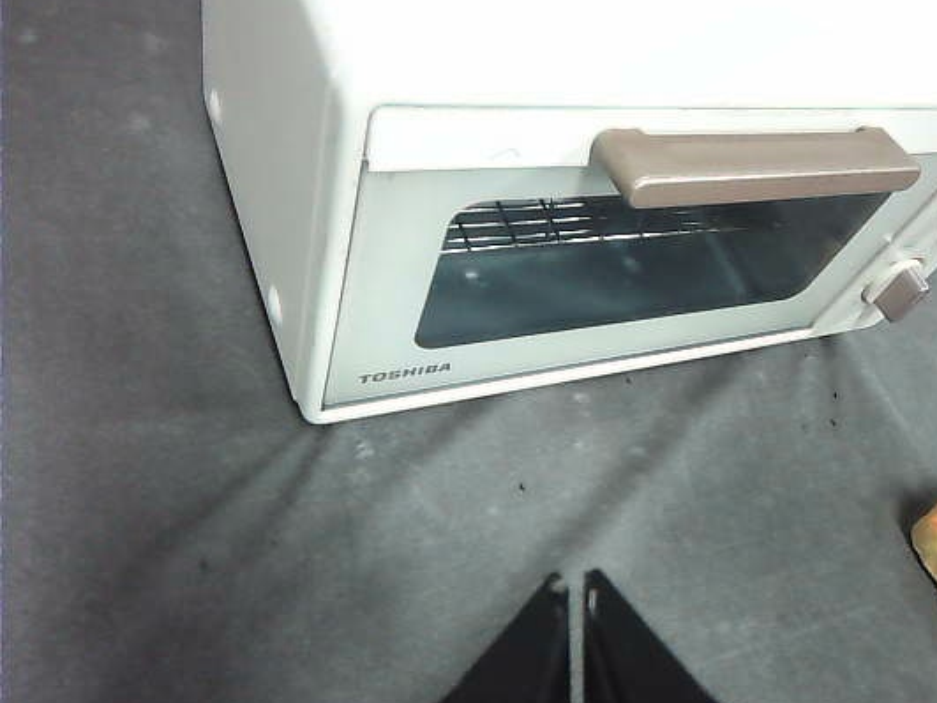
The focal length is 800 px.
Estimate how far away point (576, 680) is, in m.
0.105
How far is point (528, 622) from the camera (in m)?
0.100
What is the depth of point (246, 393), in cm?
37.4
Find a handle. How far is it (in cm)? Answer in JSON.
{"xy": [660, 172], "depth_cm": 25.4}
